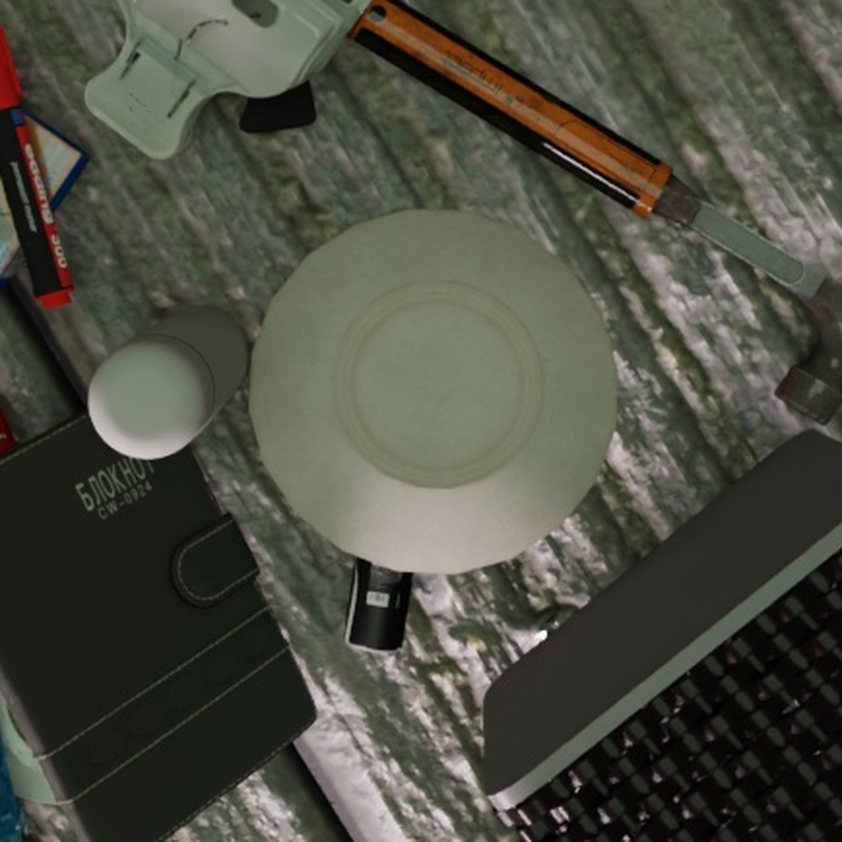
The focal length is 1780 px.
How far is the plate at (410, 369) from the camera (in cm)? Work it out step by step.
Edges: (247, 394), (618, 394)
Actual span parallel to the image plane ≈ 18.9 cm
Span in the image = 618 - 247 = 371 px
Depth = focal length × actual span / span in the image = 1780 × 18.9 / 371 = 90.7 cm
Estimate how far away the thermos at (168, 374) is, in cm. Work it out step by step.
Edges: (105, 443), (234, 315)
Actual span parallel to the image plane ≈ 8.6 cm
Span in the image = √((234 - 105)² + (443 - 315)²) = 182 px
Depth = focal length × actual span / span in the image = 1780 × 8.6 / 182 = 84.1 cm
